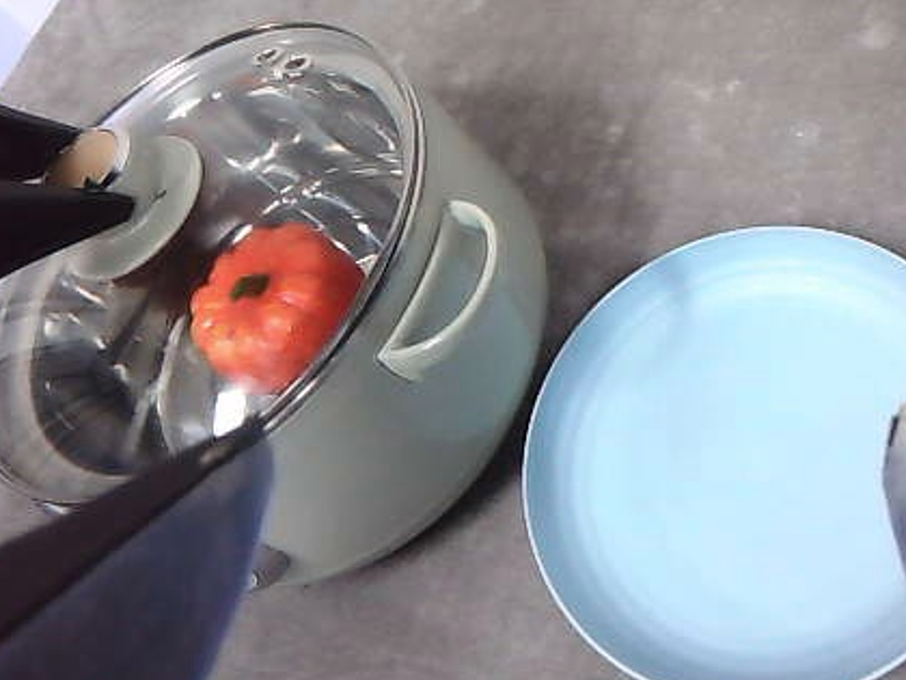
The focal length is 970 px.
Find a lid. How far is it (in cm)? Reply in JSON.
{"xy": [283, 126], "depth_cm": 49.9}
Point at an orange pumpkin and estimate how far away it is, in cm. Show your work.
Pixel: (277, 294)
Endpoints: (218, 369), (323, 235)
Span in the image = sqrt((323 - 218)**2 + (369 - 235)**2) = 170 px
Real span ~ 7.5 cm
Depth = focal length * real span / span in the image = 970 * 7.5 / 170 = 42.8 cm
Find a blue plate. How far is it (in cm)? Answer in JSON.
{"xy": [708, 514], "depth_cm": 40.5}
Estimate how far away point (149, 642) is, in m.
0.098
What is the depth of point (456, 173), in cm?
40.4
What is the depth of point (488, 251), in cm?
37.0
